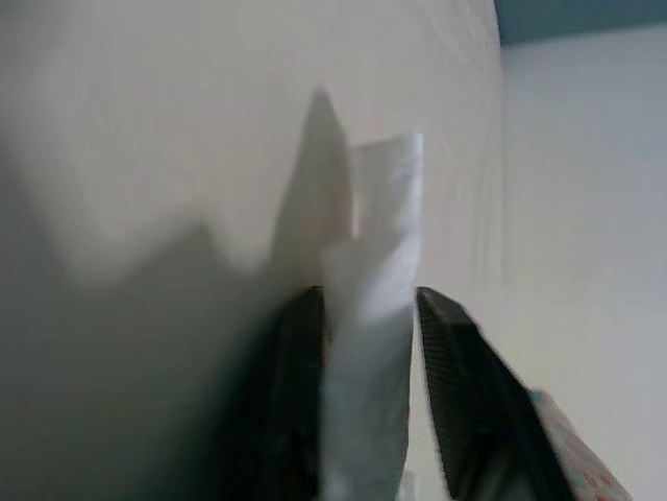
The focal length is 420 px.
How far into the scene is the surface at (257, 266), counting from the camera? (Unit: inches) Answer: About 3.5 in.
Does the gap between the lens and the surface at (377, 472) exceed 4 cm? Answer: Yes.
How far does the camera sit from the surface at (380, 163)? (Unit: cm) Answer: Roughly 10.4 cm from the viewpoint.
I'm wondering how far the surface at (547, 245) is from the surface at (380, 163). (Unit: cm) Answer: Estimated: 82.8 cm.
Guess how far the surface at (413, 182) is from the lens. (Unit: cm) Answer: About 10.2 cm from the camera.
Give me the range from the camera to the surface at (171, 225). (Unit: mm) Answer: Its depth is about 72 mm.
